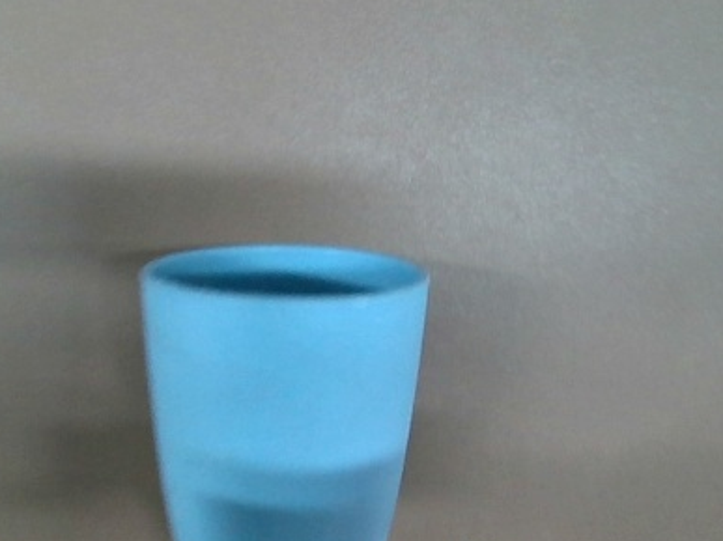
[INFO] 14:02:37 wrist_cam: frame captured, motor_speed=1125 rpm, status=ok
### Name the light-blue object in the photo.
A cup

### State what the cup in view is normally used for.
Holding drinks

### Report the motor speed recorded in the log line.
The motor speed is 1125 rpm.

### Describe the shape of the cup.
It is round with an open top and sides that narrow toward the bottom.

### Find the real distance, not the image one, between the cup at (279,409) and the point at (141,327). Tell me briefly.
~8.5 cm

